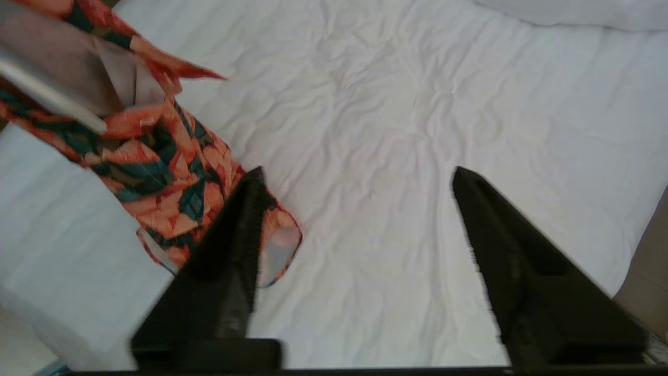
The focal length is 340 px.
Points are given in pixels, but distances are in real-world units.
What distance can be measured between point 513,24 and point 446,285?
56.3cm

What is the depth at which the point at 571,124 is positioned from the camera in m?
0.643

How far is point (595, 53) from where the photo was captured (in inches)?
26.67

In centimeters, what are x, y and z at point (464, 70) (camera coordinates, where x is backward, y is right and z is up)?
(-68.1, 26.5, 24.6)

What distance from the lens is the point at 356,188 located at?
63.2 cm

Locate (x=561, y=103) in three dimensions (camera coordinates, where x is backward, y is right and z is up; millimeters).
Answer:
(-654, 448, 172)

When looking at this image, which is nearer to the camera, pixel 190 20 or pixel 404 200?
pixel 404 200

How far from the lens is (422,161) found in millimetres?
637

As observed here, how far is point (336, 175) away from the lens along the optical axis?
0.641 metres

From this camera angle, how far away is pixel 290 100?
2.241 feet

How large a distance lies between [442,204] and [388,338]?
9.97 inches

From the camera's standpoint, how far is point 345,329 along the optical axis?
0.575m

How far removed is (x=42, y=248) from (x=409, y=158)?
71.3 cm

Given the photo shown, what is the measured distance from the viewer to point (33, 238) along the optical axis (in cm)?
62.7

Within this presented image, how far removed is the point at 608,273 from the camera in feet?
1.895

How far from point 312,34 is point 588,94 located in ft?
1.888

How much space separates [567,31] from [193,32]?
0.794 m

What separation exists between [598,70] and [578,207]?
295mm

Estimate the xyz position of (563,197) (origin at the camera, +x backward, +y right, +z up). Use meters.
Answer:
(-0.610, 0.420, -0.012)

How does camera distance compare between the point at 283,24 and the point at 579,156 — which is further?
the point at 283,24
